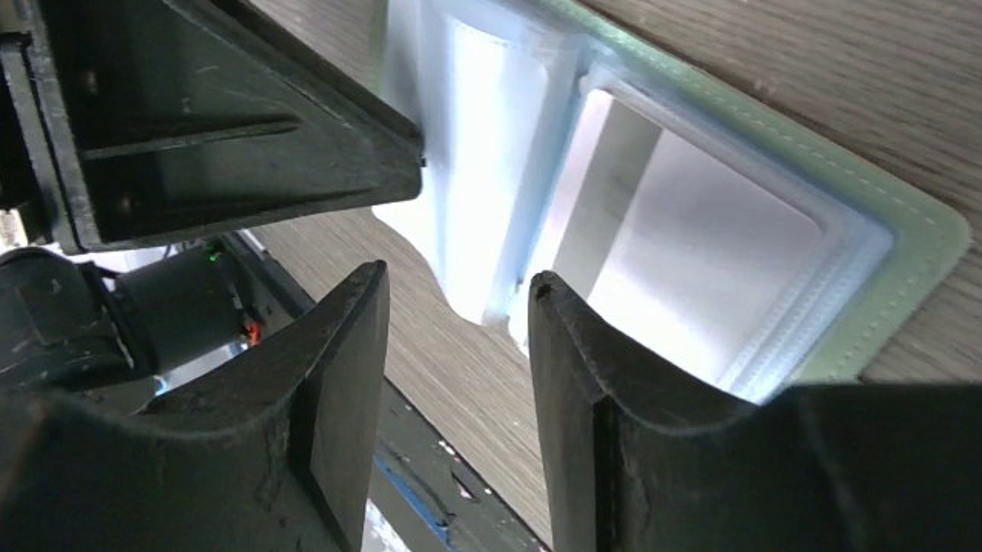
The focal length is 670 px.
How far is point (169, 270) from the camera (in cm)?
37.6
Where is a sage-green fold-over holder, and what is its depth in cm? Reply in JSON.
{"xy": [619, 177], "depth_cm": 14.9}
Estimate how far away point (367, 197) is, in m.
0.176
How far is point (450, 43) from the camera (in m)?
0.169
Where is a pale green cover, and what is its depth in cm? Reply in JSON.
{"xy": [930, 230], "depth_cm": 11.4}
